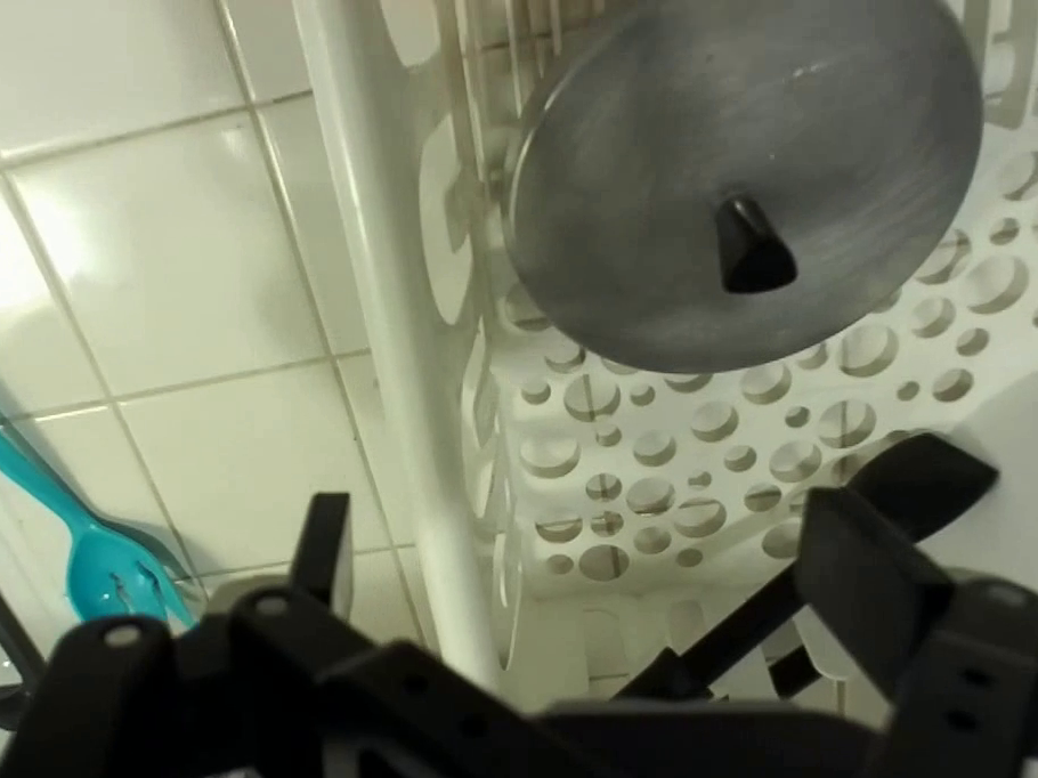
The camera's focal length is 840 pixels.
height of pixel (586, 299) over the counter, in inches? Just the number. 2.4
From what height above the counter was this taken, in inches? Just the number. 13.6
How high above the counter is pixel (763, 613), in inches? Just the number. 3.0
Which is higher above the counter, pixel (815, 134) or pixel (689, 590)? pixel (815, 134)
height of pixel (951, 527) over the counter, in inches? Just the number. 2.3
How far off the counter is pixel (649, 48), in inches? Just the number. 2.9
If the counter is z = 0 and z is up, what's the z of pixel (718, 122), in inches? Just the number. 2.7
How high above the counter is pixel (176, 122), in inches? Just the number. 0.0
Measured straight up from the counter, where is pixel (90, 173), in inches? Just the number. 0.0
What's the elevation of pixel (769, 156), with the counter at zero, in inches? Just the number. 2.6
